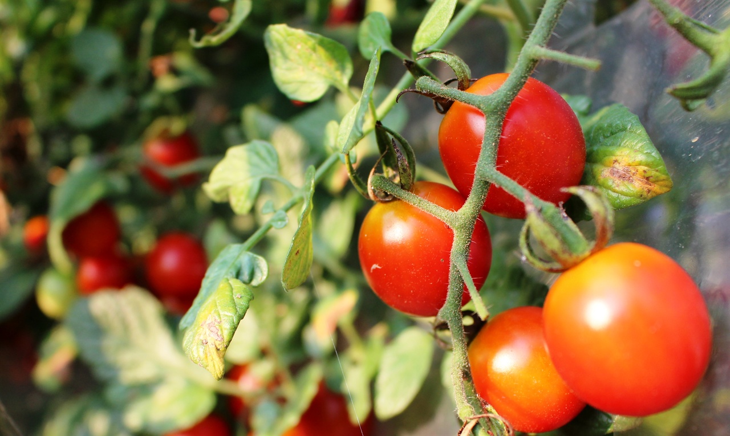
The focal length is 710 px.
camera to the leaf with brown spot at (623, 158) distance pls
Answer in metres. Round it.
approximately 0.15 metres
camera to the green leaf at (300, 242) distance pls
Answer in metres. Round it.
approximately 0.16 metres
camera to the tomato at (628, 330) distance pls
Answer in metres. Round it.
approximately 0.12 metres
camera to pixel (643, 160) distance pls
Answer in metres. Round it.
approximately 0.15 metres
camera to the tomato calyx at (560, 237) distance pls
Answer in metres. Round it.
approximately 0.13 metres
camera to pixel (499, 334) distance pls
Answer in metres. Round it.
approximately 0.16 metres
